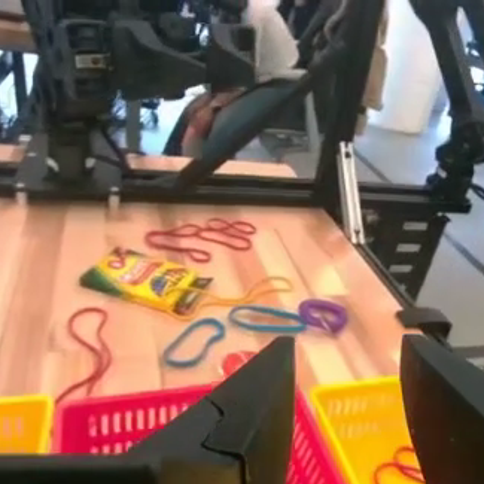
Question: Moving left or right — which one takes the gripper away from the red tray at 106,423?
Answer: right

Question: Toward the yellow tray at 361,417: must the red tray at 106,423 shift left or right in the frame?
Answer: right

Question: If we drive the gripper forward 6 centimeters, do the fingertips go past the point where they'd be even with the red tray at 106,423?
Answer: nope

